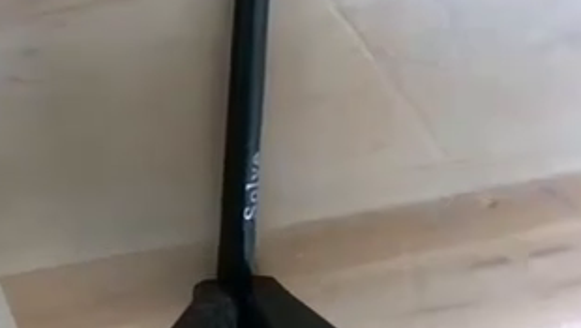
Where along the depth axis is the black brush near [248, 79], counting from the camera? 94 mm
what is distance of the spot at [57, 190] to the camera 101 mm
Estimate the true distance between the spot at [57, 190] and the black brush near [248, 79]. 38 mm
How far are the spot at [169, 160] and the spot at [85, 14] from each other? 27 mm
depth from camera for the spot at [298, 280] 111 mm
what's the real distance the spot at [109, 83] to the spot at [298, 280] 48 mm
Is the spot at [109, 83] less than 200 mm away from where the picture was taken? Yes
